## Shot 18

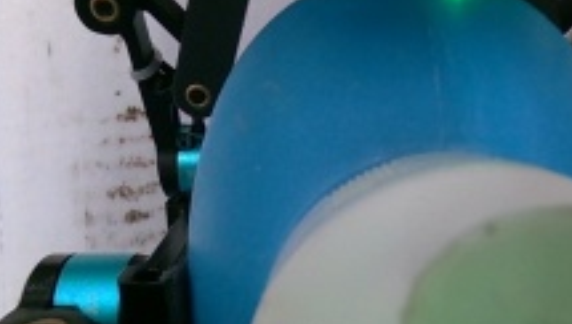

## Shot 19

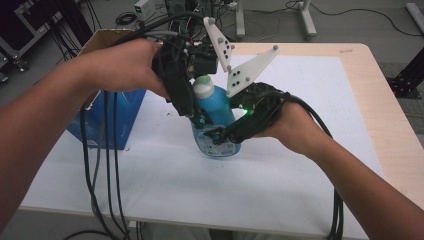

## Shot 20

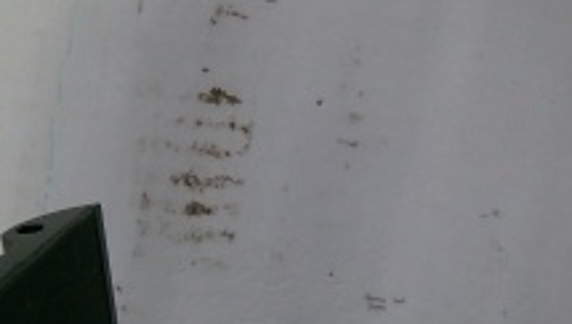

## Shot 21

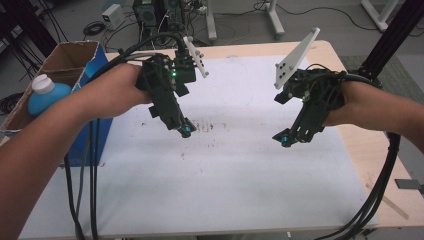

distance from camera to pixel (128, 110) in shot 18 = 0.27 m
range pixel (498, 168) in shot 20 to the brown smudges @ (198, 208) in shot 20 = 0.12 m
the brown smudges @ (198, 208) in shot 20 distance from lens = 0.23 m
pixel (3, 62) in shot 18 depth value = 0.27 m
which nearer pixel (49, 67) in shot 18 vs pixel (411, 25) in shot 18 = Pixel (411, 25) in shot 18
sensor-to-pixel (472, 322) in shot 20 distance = 0.23 m
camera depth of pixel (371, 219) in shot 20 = 0.23 m
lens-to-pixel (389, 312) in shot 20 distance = 0.23 m
